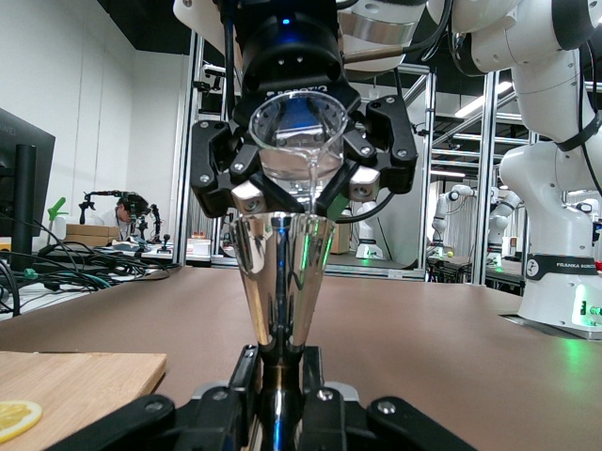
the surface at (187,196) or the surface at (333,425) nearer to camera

The surface at (333,425) is the nearer one.

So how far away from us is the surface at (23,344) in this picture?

The camera is 44.1 cm from the surface at (23,344).

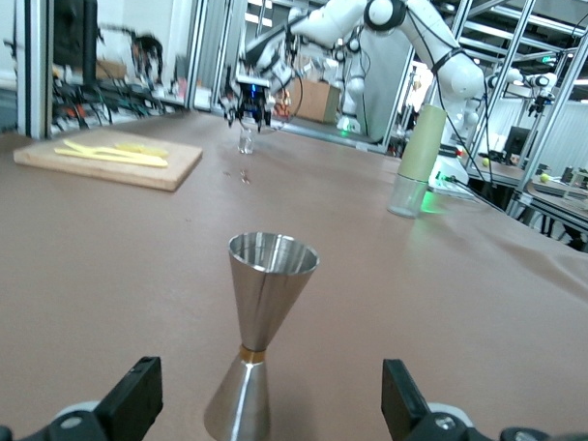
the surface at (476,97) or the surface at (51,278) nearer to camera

The surface at (51,278) is the nearer one.

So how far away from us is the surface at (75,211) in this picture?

The camera is 45.7 cm from the surface at (75,211).

